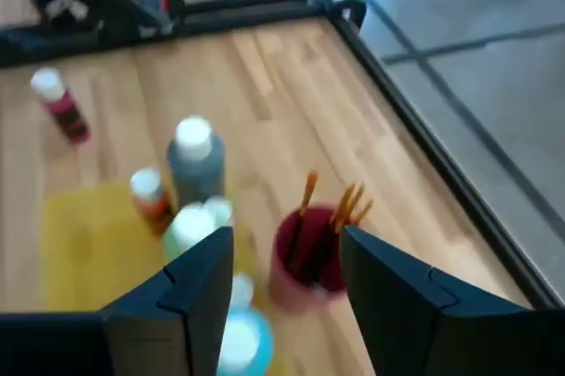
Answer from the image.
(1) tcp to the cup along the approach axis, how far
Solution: 13.1 centimetres
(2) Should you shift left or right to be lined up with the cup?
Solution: Right
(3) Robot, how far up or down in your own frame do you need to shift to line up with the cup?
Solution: 12.4 centimetres down
